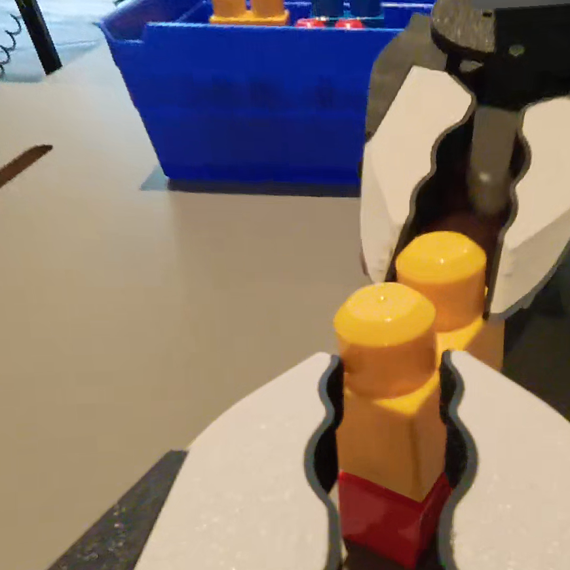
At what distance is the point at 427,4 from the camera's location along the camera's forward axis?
53.0 cm

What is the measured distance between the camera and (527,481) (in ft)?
0.253

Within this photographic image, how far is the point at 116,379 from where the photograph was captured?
0.278m

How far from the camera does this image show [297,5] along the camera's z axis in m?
0.559

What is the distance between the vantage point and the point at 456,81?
0.202m

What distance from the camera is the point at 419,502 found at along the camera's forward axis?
14.4 cm

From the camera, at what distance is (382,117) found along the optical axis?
196 millimetres

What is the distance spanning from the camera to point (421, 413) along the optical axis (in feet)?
0.430

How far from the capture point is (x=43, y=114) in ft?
1.996
